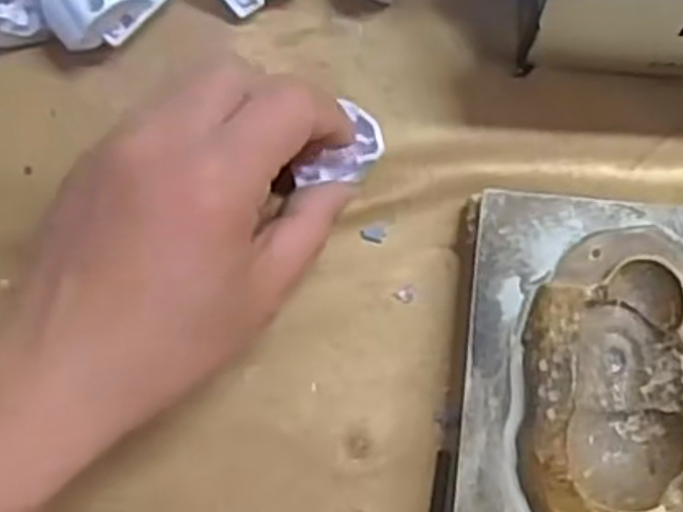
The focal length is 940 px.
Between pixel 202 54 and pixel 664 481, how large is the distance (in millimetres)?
209

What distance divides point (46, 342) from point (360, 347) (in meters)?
0.099

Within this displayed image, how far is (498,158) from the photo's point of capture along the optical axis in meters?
0.321

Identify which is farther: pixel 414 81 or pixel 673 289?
pixel 414 81

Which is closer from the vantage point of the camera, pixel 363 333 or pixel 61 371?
pixel 61 371

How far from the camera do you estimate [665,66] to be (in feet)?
1.017

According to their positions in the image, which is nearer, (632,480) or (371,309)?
(632,480)

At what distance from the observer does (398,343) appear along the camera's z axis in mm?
313

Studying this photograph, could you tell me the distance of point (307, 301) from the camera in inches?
12.50

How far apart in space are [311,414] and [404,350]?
3.6 centimetres

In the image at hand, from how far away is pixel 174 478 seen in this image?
0.310 m

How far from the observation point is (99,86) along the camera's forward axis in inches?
13.37

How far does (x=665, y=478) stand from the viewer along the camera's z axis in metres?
0.277

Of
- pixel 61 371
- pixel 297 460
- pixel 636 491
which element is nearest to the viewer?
pixel 61 371

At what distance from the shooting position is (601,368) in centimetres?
28.9

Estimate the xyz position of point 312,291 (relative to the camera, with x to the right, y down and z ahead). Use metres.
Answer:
(-0.009, 0.011, 0.318)

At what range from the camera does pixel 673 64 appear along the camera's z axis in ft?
1.012

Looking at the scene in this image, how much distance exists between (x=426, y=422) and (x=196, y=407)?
0.237 feet

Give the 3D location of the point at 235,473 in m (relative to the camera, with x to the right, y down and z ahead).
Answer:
(-0.032, 0.067, 0.309)

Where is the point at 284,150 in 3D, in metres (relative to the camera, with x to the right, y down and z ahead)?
(-0.015, -0.030, 0.267)

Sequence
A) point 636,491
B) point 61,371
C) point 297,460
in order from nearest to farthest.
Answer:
point 61,371, point 636,491, point 297,460

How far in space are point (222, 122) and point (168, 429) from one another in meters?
0.103

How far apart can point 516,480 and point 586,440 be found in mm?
25
